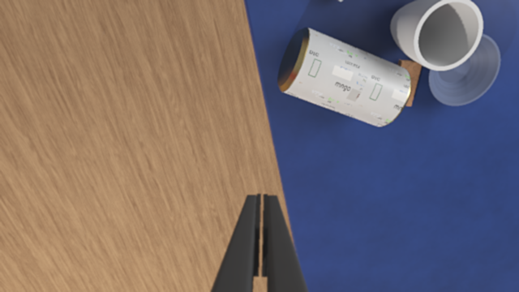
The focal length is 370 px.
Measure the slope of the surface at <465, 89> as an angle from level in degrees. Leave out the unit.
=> 46
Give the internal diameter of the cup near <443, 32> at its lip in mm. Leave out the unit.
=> 56
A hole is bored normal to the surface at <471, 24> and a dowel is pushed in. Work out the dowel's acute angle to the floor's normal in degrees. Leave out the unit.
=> 89
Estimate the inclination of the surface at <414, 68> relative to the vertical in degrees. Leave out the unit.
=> 90
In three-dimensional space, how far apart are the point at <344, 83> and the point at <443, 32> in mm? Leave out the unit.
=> 123
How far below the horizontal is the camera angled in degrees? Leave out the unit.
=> 64
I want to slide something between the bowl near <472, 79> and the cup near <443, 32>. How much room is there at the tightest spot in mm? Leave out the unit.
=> 11
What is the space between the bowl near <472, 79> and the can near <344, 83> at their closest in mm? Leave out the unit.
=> 32
